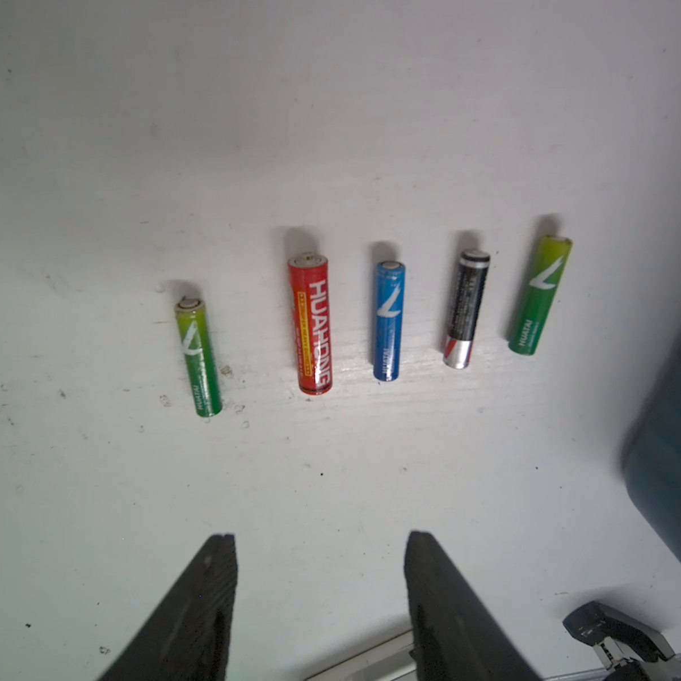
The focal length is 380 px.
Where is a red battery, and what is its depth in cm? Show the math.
Position in the image: (305, 265)
Endpoints: (307, 252), (313, 394)
Size in pixels = √((313 − 307)² + (394 − 252)²) = 142 px
Real size ≈ 4.9 cm
Depth = focal length × real size ÷ size in pixels = 380 × 4.9 ÷ 142 = 13.1 cm
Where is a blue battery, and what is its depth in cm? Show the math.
Position in the image: (389, 270)
Endpoints: (383, 380), (391, 261)
Size in pixels = √((391 − 383)² + (380 − 261)²) = 119 px
Real size ≈ 4.3 cm
Depth = focal length × real size ÷ size in pixels = 380 × 4.3 ÷ 119 = 13.7 cm
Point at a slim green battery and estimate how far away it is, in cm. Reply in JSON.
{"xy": [551, 253], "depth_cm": 13.5}
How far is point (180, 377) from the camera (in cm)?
14.8
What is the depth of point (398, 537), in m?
0.209
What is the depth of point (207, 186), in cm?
11.9
